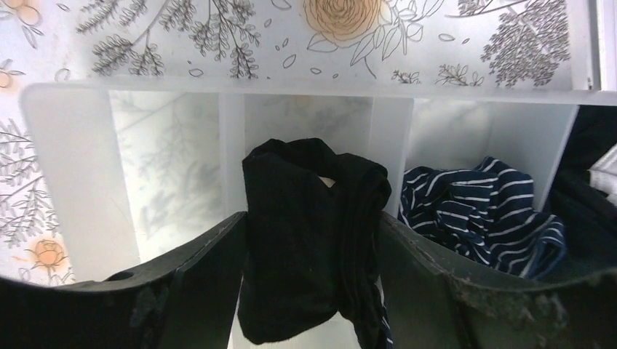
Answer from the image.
Straight-line range from the fingertips to the navy striped brief at pixel (484, 211): 8 cm.
In camera coordinates, the bunched black brief at pixel (291, 182) has a depth of 14 cm.
